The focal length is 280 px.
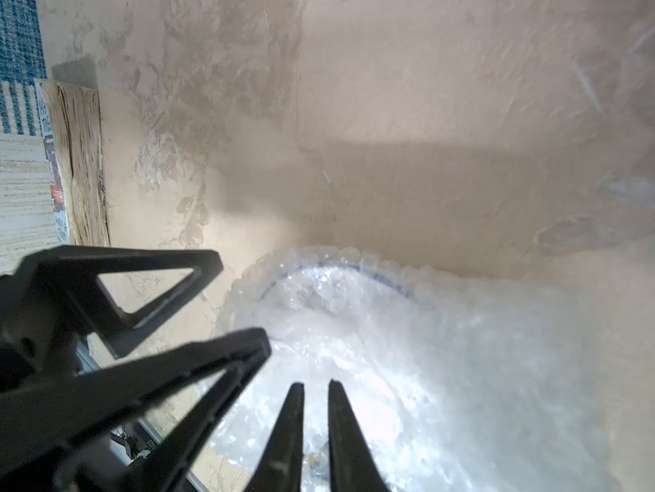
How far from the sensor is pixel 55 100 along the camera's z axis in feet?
0.877

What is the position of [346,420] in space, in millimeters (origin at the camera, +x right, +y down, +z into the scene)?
(5, 44, 76)

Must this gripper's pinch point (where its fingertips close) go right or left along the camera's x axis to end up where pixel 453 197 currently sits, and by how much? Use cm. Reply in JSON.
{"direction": "right", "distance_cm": 6.5}

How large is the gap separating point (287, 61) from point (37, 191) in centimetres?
53.7

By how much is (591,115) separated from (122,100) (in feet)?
1.185

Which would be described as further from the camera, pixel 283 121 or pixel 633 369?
pixel 283 121

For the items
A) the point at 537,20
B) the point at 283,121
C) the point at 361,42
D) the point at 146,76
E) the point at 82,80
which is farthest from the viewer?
the point at 82,80

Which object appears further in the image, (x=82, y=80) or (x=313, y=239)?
(x=82, y=80)

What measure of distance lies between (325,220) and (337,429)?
0.119 m

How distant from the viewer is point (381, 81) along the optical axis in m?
0.143

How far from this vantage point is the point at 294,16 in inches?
6.29

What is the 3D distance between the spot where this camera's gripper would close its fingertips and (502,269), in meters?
0.101

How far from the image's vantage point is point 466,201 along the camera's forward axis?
13.5cm

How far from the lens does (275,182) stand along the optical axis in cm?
19.0

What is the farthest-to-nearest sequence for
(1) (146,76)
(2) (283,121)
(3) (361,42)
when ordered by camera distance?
1. (1) (146,76)
2. (2) (283,121)
3. (3) (361,42)

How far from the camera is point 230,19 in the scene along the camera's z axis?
0.183 m

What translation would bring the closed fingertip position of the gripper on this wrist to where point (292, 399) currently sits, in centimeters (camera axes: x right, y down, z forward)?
(-0.7, -0.6, -1.1)

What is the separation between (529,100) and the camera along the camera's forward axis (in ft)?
0.381

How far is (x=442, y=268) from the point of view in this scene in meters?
0.146

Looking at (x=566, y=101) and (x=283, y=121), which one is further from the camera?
(x=283, y=121)

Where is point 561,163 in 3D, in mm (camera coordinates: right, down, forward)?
(94, -31, 115)

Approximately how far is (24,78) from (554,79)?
25.33 inches

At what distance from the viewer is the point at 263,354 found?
0.123 meters

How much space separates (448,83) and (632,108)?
6.4 centimetres

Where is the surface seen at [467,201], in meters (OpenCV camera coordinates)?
(0.066, -0.020, 0.134)

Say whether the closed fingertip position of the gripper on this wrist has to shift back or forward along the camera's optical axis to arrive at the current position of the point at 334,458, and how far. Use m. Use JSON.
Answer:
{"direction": "back", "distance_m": 0.029}

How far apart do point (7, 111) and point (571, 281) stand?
0.671 meters
